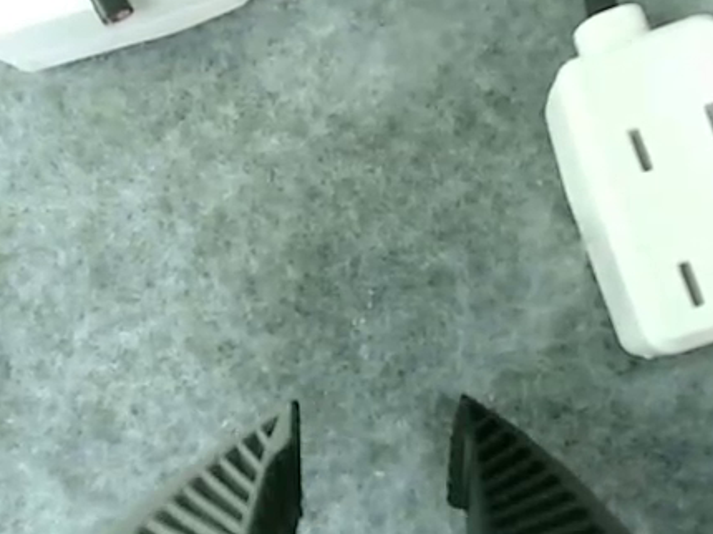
From the camera's viewpoint, the closer of point (282,38) and point (236,476) is point (236,476).
As the crow flies, point (282,38) to point (98,73) is 4 cm.
In the comparison between point (50,335) and point (576,97), the closer to the camera is point (576,97).
